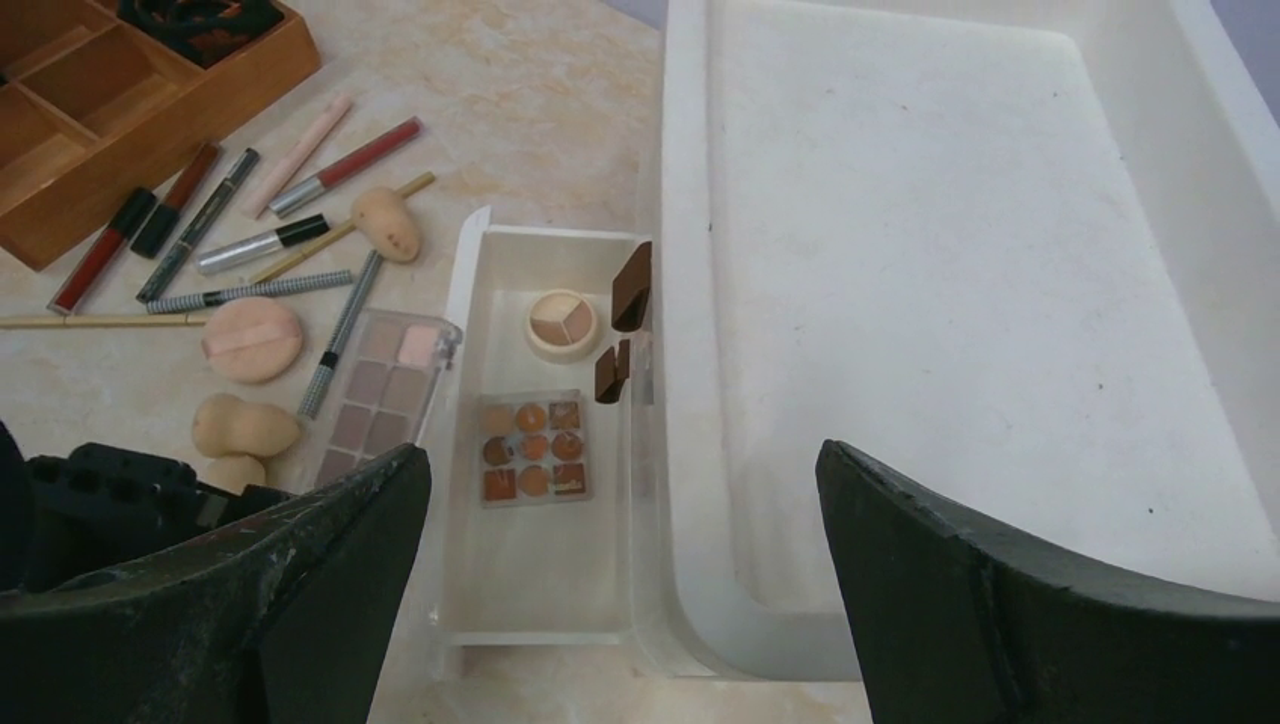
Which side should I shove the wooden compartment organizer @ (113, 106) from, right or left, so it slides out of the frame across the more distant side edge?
left

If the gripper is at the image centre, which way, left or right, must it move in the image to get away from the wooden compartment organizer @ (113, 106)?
right

